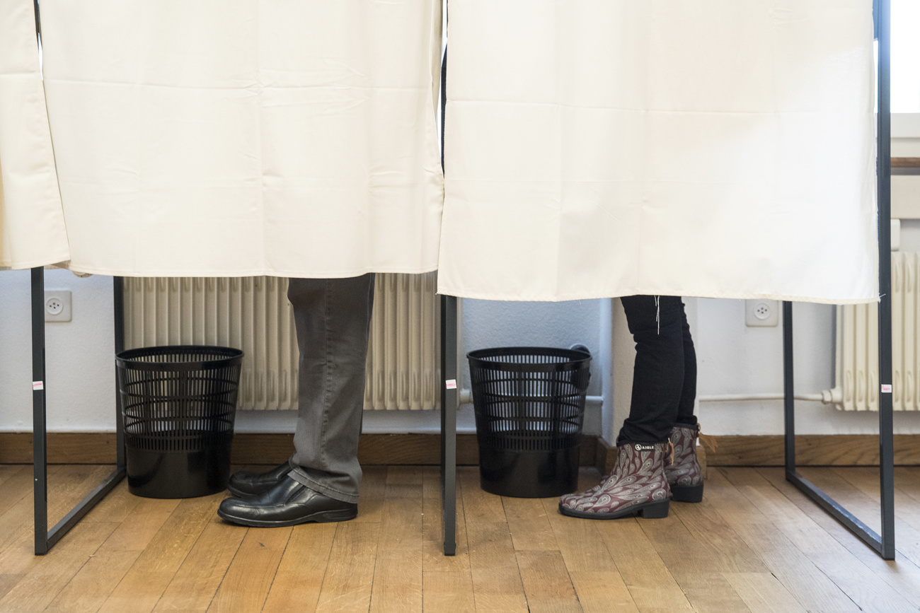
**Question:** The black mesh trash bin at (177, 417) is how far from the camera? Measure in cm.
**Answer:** 222.1 centimeters

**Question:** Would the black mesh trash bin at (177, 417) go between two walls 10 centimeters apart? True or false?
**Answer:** False

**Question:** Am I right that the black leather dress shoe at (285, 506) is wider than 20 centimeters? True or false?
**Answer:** False

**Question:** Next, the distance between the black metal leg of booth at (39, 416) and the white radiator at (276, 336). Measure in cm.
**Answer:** 62.4 centimeters

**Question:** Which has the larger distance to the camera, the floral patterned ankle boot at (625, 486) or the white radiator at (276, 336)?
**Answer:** The white radiator

